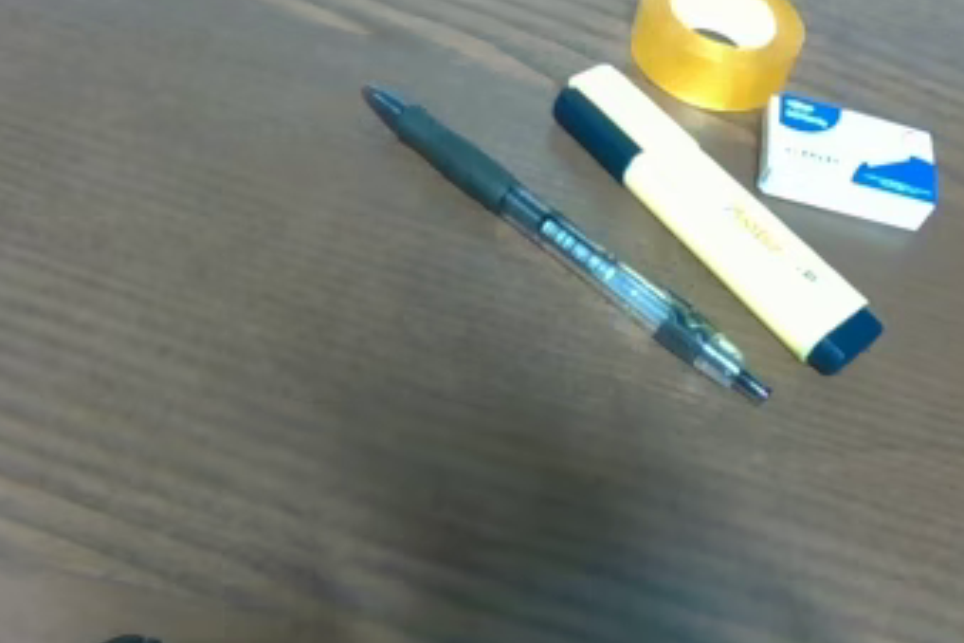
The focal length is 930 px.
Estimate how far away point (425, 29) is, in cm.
29.5
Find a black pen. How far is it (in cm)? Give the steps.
Position in the image: (482, 177)
Opposite edges: (368, 85), (765, 394)
Apparent size = sqrt((765 - 368)^2 + (394 - 85)^2) = 503 px
Actual size ≈ 14.5 cm
Depth = focal length * actual size / apparent size = 930 * 14.5 / 503 = 26.8 cm
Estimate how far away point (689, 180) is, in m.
0.262
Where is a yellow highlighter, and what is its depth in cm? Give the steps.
Position in the image: (735, 234)
Opposite edges: (577, 77), (856, 353)
Apparent size = sqrt((856 - 577)^2 + (353 - 77)^2) = 392 px
Actual size ≈ 11.4 cm
Depth = focal length * actual size / apparent size = 930 * 11.4 / 392 = 27.0 cm
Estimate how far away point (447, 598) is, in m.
0.199
